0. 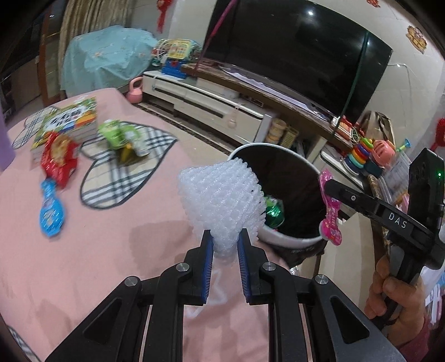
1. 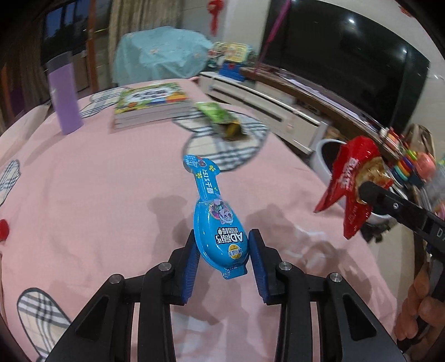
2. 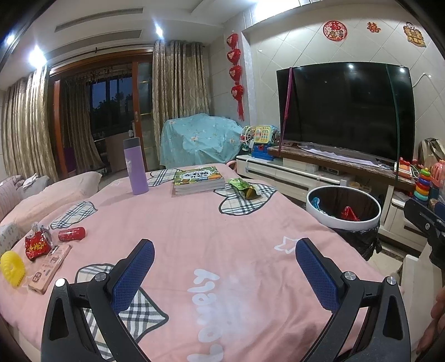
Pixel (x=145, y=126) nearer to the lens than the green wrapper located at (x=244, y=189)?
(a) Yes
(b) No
(b) No
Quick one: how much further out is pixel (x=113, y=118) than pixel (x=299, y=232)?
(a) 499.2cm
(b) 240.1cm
(b) 240.1cm
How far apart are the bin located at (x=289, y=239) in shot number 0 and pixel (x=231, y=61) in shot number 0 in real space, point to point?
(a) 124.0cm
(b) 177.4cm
(a) 124.0cm
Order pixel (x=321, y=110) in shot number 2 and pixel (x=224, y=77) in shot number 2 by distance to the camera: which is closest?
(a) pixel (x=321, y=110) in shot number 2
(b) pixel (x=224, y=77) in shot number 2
(a) pixel (x=321, y=110) in shot number 2
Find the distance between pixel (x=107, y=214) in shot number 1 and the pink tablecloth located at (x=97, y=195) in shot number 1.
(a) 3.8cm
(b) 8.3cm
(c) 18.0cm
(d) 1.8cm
(a) 3.8cm
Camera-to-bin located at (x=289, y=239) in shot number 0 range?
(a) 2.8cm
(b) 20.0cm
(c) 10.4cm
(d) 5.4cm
(b) 20.0cm
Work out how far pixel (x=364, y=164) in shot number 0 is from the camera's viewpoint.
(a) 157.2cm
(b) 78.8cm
(b) 78.8cm
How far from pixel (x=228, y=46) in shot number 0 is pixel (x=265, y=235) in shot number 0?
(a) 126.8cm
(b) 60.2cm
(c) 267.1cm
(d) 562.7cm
(a) 126.8cm
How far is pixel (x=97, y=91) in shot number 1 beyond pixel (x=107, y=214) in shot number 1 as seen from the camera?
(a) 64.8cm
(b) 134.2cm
(b) 134.2cm
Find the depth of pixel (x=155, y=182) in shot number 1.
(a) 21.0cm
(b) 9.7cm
(a) 21.0cm
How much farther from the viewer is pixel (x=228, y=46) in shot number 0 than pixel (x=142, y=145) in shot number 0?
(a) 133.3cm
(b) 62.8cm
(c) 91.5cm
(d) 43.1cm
(b) 62.8cm
